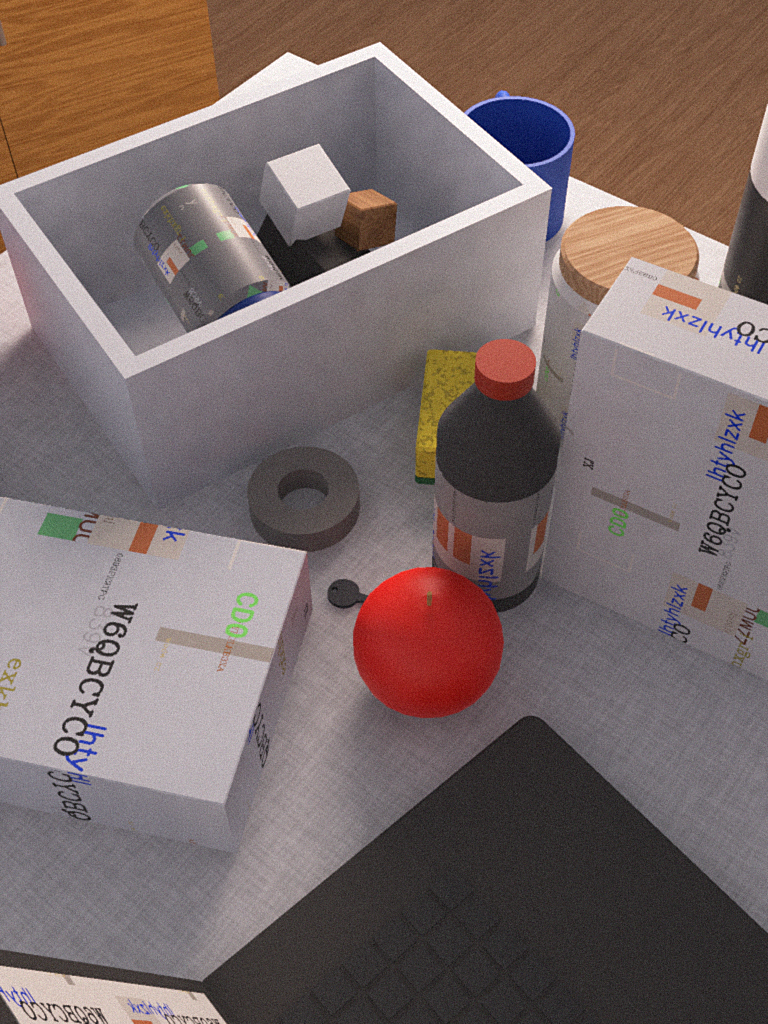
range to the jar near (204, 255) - 0.74 m.
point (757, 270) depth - 0.75 m.
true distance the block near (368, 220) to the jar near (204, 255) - 0.14 m.
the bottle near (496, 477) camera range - 0.63 m.
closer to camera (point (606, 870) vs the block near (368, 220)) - Point (606, 870).
